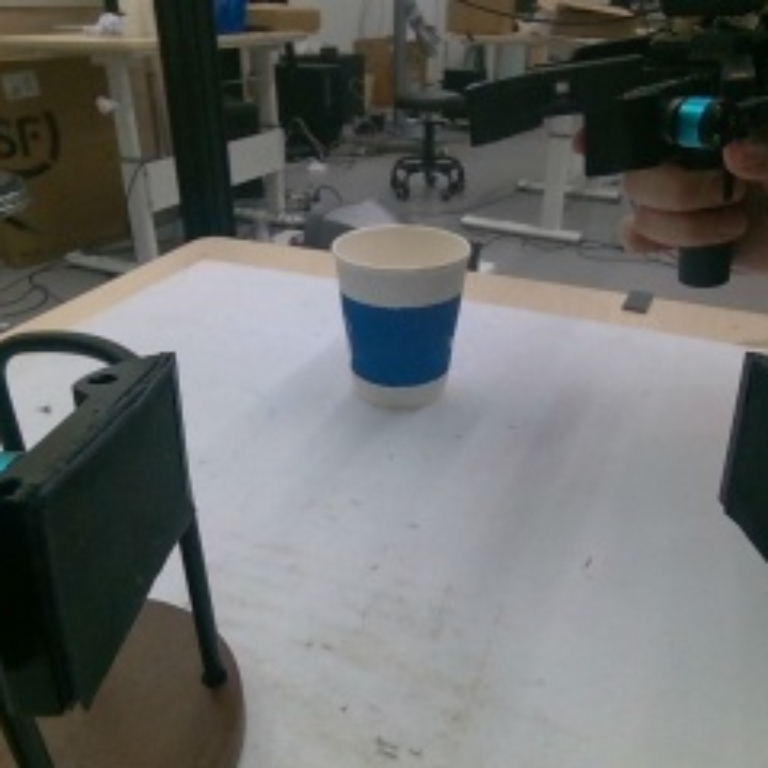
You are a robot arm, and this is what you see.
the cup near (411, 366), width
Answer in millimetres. 63 millimetres
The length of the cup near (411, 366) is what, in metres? 0.109 metres
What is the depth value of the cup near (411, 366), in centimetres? 40.0 centimetres
